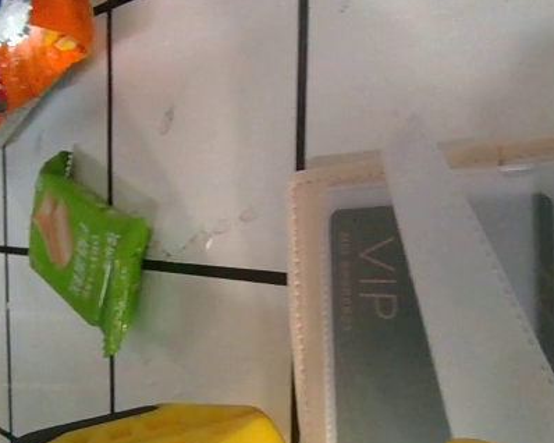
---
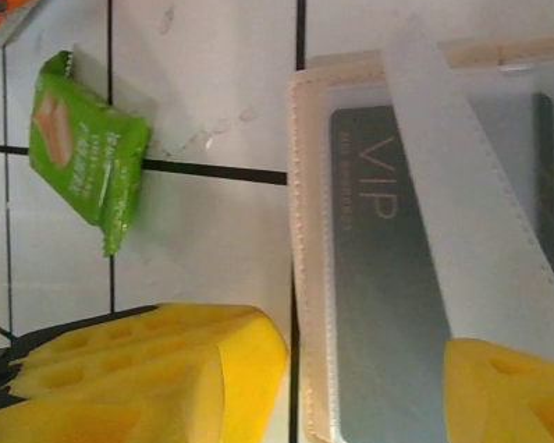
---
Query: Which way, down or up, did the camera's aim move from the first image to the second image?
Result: down
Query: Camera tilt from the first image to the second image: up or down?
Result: down
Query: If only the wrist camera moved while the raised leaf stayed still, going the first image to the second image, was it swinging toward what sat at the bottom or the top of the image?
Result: the bottom
